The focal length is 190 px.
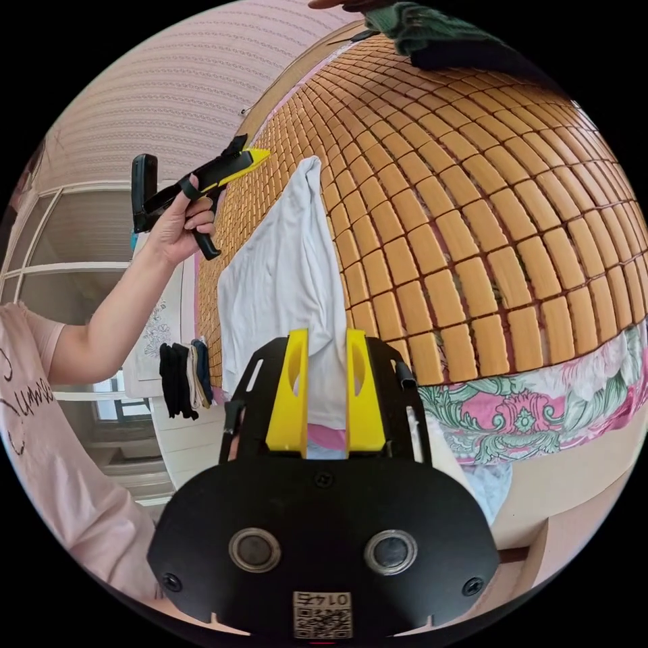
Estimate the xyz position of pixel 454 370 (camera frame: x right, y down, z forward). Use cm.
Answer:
(9.2, 2.8, 11.1)

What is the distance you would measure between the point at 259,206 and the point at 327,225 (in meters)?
0.28

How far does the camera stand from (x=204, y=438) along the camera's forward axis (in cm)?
109.2

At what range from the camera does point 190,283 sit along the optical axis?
44.93 inches

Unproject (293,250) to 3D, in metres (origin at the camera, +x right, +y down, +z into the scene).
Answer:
(-0.039, -0.107, 0.238)

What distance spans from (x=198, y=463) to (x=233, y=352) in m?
1.27

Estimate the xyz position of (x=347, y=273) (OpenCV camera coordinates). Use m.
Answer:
(0.025, -0.056, 0.179)

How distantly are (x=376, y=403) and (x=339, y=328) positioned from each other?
0.350 ft

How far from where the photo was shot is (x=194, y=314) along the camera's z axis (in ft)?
3.70

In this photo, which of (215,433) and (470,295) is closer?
(470,295)

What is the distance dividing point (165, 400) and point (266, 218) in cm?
83.8

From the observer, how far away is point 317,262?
0.650 ft

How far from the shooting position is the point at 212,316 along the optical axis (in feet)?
2.09

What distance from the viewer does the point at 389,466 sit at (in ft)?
0.15

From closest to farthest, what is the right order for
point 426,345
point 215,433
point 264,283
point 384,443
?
point 384,443
point 426,345
point 264,283
point 215,433

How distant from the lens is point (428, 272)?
0.12 meters

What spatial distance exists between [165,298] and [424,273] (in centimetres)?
146.5

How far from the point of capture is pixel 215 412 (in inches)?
46.84

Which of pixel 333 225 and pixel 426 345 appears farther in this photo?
pixel 333 225

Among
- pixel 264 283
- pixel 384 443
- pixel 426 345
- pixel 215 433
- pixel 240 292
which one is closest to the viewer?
pixel 384 443

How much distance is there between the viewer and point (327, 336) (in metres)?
0.18

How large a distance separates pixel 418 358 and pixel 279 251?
0.787 feet

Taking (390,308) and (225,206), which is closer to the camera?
(390,308)
